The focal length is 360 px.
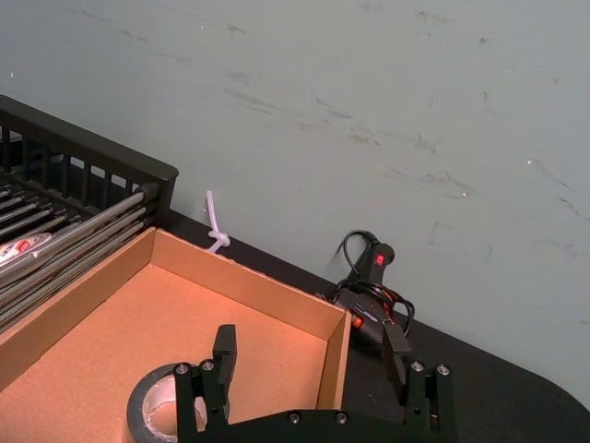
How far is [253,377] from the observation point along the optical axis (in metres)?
0.28

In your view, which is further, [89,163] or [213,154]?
[213,154]

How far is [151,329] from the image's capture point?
0.28 metres

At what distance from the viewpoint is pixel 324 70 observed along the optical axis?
35.0 centimetres

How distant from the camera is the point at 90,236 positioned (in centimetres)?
25.8

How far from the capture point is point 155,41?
37.9 centimetres

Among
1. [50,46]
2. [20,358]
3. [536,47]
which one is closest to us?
[20,358]

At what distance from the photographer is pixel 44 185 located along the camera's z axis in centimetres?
35.6

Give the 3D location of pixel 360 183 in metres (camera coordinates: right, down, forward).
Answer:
(0.067, -0.046, 0.382)

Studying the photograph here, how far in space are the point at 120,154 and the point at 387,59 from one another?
0.26 m

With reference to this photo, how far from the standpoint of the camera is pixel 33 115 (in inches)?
13.30

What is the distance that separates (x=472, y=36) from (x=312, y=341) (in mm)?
304

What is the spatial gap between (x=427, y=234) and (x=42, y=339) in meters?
0.35

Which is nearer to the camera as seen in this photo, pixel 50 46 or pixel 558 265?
pixel 558 265

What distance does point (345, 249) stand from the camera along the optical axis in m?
0.41

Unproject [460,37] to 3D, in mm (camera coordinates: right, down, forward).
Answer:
(142, -165, 314)

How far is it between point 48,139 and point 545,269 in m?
0.50

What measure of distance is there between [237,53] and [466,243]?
0.31m

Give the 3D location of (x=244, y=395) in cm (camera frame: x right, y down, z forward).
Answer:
(-3.8, 12.2, 26.2)

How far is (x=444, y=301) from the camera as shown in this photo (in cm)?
41.3

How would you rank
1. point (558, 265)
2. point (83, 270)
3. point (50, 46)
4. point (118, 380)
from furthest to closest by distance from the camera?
point (50, 46) > point (558, 265) > point (83, 270) > point (118, 380)

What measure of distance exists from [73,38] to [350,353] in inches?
17.71

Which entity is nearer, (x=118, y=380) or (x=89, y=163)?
(x=118, y=380)
